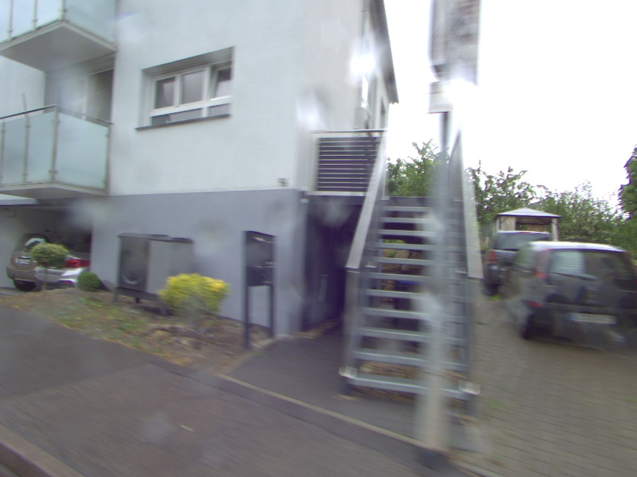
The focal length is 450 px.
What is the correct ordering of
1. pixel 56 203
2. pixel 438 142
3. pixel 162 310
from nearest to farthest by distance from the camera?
1. pixel 438 142
2. pixel 162 310
3. pixel 56 203

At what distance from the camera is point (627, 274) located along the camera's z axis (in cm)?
658

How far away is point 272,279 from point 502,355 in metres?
3.27

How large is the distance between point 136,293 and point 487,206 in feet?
103

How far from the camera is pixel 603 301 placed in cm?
616

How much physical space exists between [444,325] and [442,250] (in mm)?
484

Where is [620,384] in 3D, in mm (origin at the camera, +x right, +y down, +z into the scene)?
(3373, 1574, 4987)

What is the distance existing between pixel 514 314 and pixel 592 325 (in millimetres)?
2332

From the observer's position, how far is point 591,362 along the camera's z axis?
5.77 meters

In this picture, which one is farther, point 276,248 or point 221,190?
point 221,190

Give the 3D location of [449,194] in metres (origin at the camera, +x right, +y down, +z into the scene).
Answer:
(0.88, -0.28, 3.01)

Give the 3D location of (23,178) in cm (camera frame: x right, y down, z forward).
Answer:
(-528, -103, 792)

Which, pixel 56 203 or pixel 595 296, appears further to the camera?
pixel 56 203

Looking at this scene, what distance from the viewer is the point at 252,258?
533cm

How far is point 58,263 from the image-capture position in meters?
7.19

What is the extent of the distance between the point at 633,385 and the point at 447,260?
3.59 m

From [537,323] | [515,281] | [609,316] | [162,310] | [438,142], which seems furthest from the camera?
[515,281]

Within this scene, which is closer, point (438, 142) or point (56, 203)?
point (438, 142)

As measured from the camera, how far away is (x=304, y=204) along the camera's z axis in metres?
6.88

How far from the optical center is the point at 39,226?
12834mm

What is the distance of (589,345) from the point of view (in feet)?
21.6

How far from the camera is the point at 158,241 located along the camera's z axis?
6576mm

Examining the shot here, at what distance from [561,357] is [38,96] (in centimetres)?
1140
